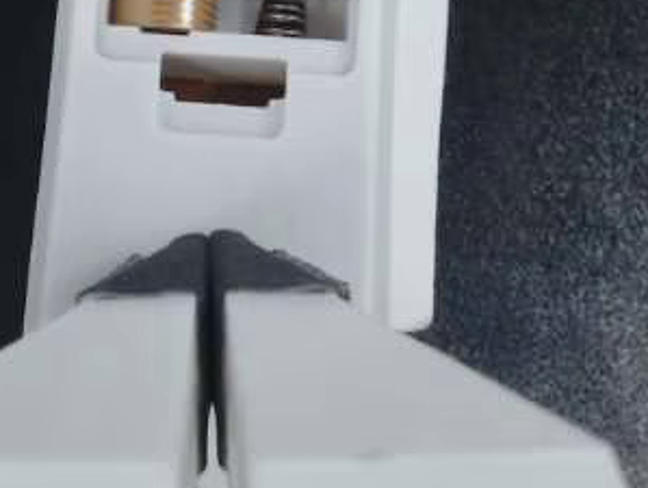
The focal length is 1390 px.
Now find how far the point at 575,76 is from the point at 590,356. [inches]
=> 1.5
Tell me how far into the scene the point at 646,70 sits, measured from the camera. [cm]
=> 19.1
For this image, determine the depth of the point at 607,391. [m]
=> 0.188
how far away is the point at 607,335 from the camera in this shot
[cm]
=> 18.8
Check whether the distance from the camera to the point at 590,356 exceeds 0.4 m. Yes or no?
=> no
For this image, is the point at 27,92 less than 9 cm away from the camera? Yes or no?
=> no
